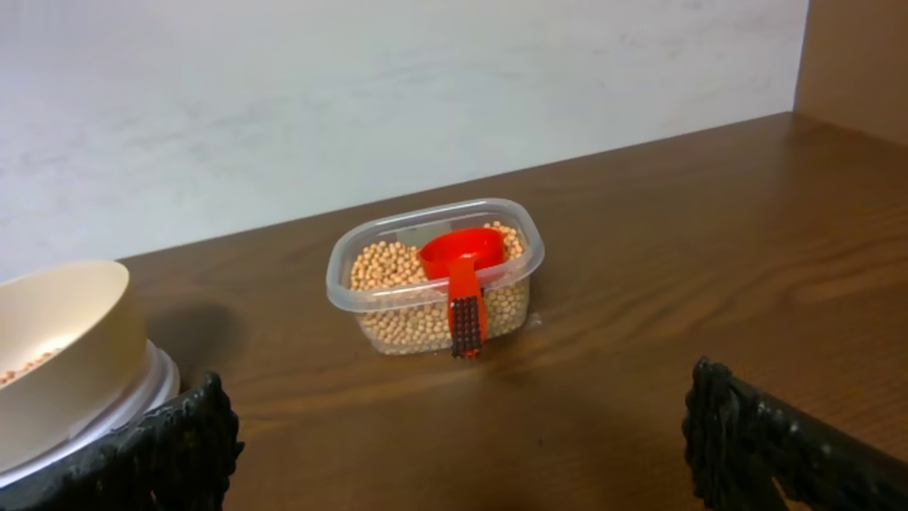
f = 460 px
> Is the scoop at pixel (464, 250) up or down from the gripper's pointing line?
down
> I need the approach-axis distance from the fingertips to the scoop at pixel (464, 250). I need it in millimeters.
260 mm
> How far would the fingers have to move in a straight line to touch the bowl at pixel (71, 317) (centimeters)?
40.4 cm
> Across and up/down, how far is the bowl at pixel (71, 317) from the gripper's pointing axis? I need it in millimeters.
303 mm left; 126 mm down
